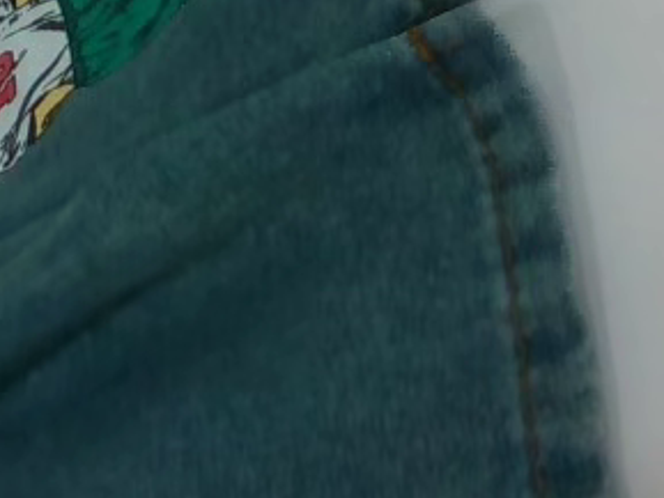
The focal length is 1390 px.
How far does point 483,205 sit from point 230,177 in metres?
0.058

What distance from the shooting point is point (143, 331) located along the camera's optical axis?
0.317m

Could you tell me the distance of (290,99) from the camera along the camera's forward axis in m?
0.295

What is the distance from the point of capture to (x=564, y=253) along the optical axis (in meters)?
0.260

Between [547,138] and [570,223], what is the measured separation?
0.059ft

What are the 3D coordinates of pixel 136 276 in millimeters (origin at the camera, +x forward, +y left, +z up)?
(313, 44, -6)

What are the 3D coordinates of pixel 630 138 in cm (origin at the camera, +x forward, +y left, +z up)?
(26.0, -5.4, 2.0)

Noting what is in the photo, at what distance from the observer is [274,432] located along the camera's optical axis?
289 mm

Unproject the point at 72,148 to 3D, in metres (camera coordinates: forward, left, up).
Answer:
(0.357, 0.068, 0.026)

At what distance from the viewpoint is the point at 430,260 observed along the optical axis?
0.908 ft

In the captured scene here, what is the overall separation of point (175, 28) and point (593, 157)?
12.6 centimetres

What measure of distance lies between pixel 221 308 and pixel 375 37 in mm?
68

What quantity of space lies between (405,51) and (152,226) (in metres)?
0.068

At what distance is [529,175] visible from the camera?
269 mm

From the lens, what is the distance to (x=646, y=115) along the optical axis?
0.260m

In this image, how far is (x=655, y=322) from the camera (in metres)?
0.247

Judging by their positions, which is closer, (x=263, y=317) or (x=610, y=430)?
(x=610, y=430)

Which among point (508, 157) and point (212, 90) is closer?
point (508, 157)

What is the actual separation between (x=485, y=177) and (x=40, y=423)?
129mm

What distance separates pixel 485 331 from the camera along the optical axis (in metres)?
0.266

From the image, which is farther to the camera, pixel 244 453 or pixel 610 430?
pixel 244 453
